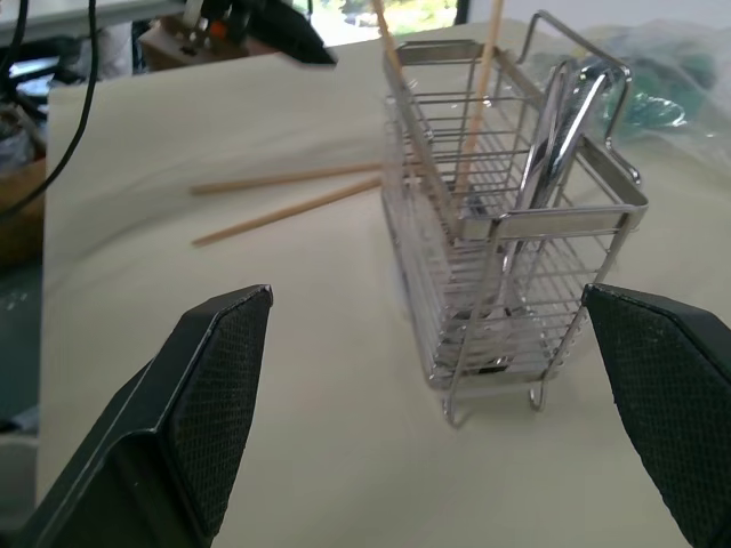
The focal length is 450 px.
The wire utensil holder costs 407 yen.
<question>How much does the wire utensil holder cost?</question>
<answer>407 yen</answer>
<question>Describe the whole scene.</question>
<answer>A pale tabletop holds a silver wire basket with metal utensils and thin wooden sticks in it, and two more sticks lie on the table nearby. Two dark, textured gripper fingers reach in from the lower corners. Behind the basket there is some clear plastic, and a blurry black object and a cable are at the upper left.</answer>
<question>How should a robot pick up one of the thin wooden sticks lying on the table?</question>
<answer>Grip it gently near its middle, with the fingers closing across its narrow width.</answer>
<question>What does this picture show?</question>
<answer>A wire metal basket holding shiny utensils and wooden sticks stands on a pale table, seen between two dark gripper fingers.</answer>
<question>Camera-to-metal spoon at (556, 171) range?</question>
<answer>roughly 223 millimetres</answer>
